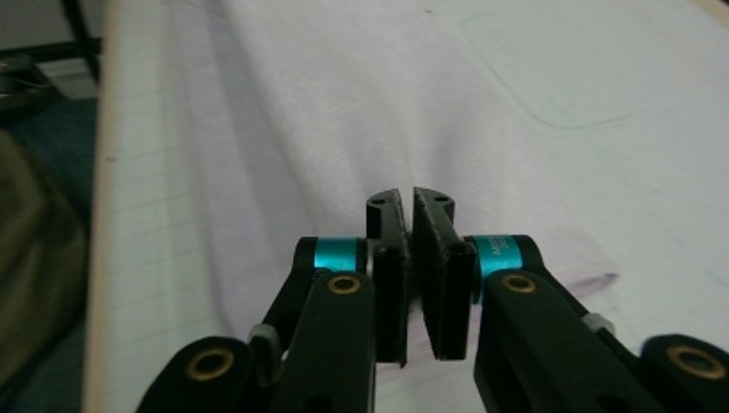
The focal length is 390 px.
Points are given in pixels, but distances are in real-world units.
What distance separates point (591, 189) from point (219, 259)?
218 mm

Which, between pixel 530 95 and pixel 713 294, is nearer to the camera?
pixel 713 294

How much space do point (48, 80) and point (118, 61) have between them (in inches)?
40.44

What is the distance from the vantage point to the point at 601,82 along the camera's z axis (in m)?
0.29

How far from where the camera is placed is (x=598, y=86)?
286mm

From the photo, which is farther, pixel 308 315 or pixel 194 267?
pixel 194 267

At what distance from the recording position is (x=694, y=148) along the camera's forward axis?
252 millimetres

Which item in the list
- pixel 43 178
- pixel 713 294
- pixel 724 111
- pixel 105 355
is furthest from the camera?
pixel 43 178

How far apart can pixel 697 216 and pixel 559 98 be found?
113mm

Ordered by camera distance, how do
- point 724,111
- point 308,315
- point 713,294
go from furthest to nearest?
1. point 724,111
2. point 713,294
3. point 308,315

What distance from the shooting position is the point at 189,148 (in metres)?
0.24

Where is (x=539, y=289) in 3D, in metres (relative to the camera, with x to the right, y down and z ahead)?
(0.031, 0.014, 0.067)

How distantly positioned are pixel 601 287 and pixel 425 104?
0.15 metres

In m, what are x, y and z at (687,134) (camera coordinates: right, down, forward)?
(0.219, -0.049, 0.260)

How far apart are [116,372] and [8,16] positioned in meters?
1.65

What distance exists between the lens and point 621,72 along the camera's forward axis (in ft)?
0.97

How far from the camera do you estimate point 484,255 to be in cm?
8.2

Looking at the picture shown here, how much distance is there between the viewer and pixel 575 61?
30.2 cm

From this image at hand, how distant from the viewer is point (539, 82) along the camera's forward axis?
0.939 ft

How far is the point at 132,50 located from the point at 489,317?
33.9 cm

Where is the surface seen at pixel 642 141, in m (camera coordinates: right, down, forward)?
(0.185, -0.043, 0.255)

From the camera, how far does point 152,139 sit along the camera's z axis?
0.815 feet

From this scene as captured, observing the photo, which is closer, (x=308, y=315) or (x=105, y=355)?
(x=308, y=315)
